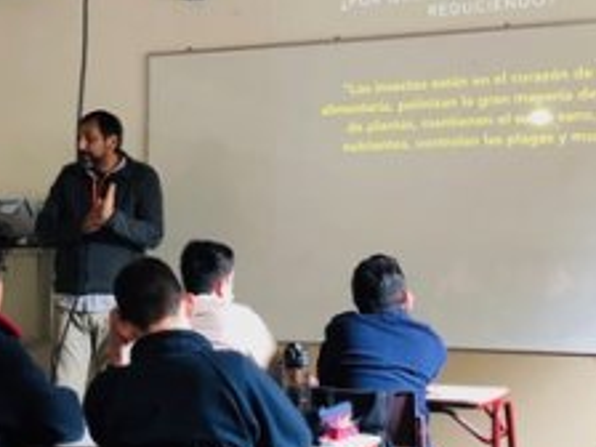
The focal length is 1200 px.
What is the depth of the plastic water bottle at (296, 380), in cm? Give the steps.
Endpoints: (293, 341), (300, 408)
Physical span ≈ 20.9 cm
Span in the image = √((300 − 293)² + (408 − 341)²) = 67 px
Depth = focal length × physical span / span in the image = 1200 × 20.9 / 67 = 374.3 cm
